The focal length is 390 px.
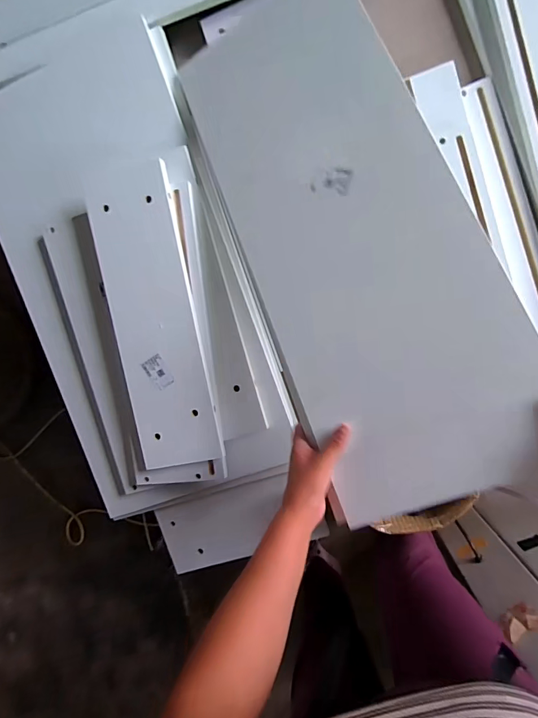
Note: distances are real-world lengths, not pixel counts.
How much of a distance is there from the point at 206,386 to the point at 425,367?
343 millimetres

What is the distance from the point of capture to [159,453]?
2.193 feet

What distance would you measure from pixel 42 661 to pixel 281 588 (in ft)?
5.142

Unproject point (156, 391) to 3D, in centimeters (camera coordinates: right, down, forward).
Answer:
(-18.8, 5.7, 65.9)

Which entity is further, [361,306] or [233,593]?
[361,306]

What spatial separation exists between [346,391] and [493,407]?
17.2 cm

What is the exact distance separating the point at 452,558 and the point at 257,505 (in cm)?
43.1

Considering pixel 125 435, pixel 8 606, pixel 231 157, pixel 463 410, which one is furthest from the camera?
pixel 8 606

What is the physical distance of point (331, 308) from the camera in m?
0.513

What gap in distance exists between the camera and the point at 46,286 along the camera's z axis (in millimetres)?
768

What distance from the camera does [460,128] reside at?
64.9 cm

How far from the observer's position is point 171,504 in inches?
29.58

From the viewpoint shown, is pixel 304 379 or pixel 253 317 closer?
pixel 304 379

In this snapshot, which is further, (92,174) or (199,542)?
(199,542)

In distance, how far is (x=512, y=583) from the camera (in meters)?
0.685

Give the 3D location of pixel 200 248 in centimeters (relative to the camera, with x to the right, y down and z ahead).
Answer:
(-11.3, -17.9, 66.0)

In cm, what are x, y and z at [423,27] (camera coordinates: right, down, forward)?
(26.2, -55.9, 68.9)

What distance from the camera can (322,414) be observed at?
1.698 feet

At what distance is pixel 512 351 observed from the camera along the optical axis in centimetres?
44.3

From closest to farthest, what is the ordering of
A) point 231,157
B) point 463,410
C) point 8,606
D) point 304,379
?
1. point 463,410
2. point 304,379
3. point 231,157
4. point 8,606

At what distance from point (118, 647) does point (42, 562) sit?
41.2 cm

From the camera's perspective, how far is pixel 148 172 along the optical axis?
0.643 m

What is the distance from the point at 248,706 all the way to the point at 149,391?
1.461ft
